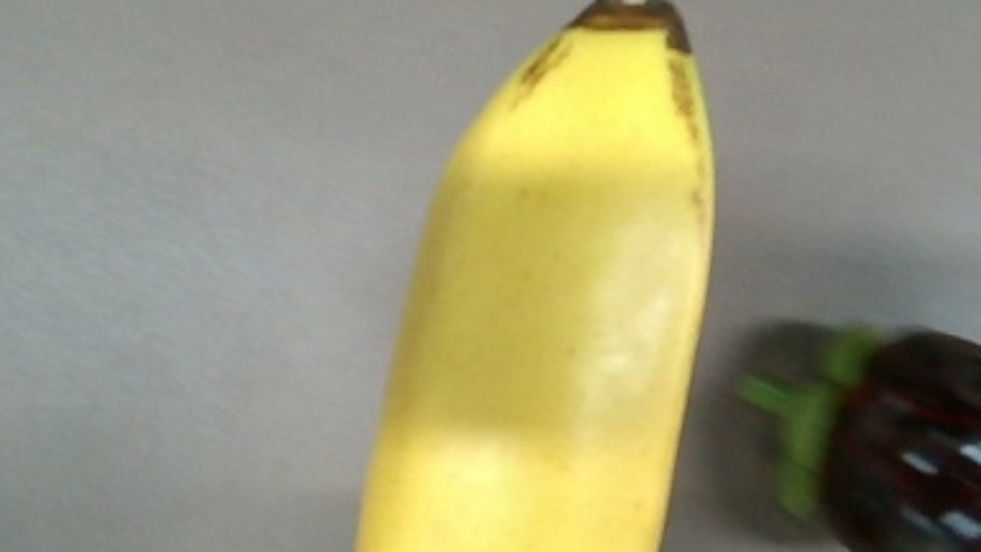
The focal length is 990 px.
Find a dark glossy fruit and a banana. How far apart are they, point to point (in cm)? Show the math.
Dark glossy fruit: pixel (936, 453), depth ≈ 22.9 cm
Banana: pixel (542, 364), depth ≈ 10.4 cm
Gap in the image plane ≈ 9.3 cm
Depth gap = 22.9 − 10.4 = 12.5 cm
Straight-line distance = √(gap in the image plane² + depth gap²) = √(9.3² + 12.5²) = 15.6 cm
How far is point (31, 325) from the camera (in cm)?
26.6
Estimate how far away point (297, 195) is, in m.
0.269
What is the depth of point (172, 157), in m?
0.267
